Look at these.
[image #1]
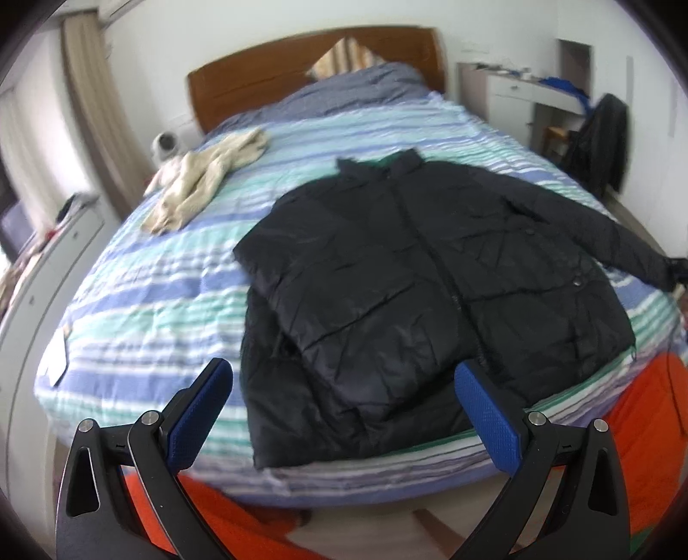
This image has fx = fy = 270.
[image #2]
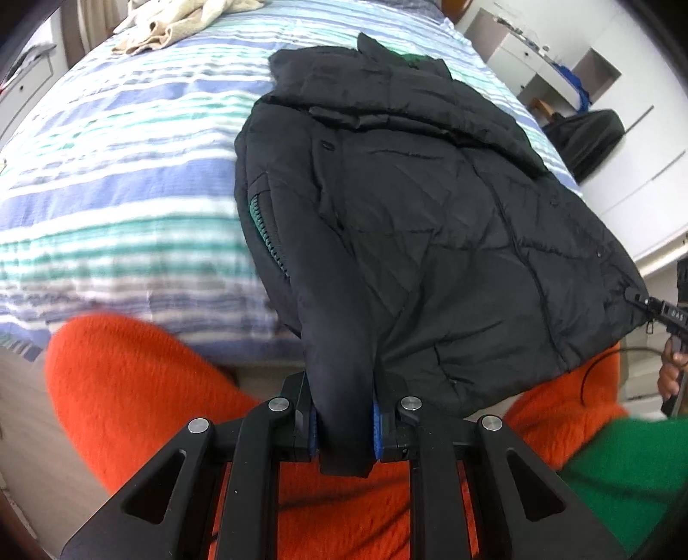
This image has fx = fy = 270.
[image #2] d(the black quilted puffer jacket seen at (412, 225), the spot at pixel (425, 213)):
1.8 cm
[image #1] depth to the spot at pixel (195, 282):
41.5 cm
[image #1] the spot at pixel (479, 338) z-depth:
23.9 cm
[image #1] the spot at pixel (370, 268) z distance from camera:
28.3 cm
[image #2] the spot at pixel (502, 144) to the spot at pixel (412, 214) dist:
23.5 cm
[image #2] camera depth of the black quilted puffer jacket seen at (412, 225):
19.5 cm
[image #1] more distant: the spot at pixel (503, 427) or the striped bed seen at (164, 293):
the striped bed seen at (164, 293)
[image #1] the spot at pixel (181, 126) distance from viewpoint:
148.5 cm
